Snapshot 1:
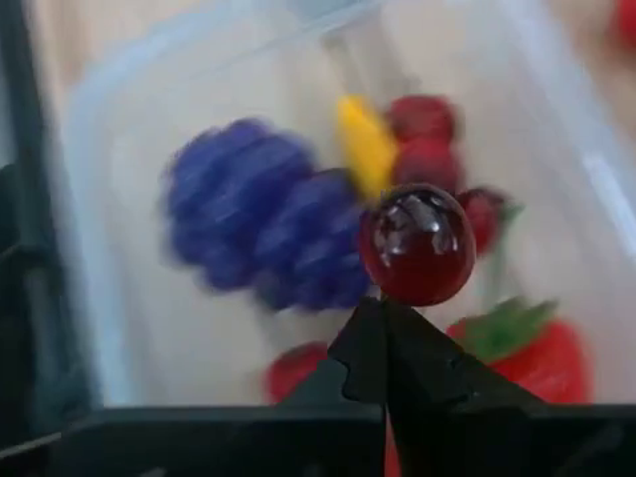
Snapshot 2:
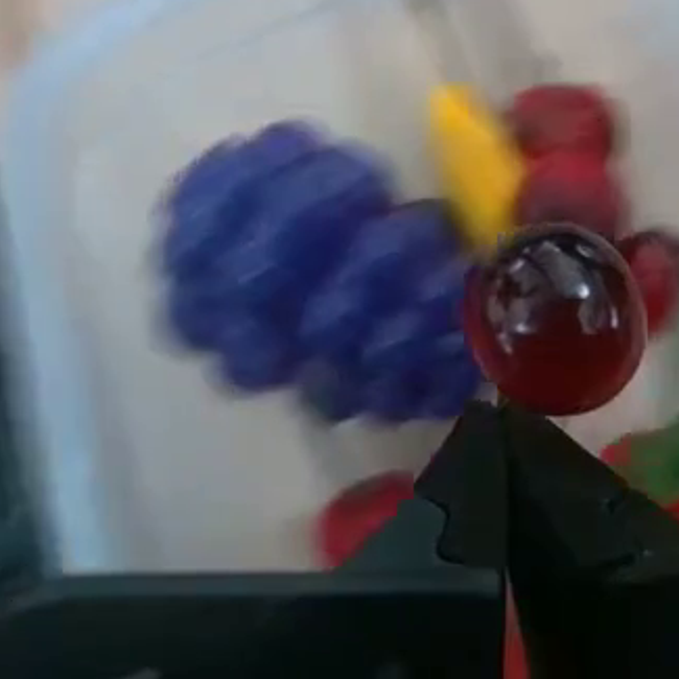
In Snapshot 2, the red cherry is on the right.
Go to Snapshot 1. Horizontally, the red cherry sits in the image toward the right.
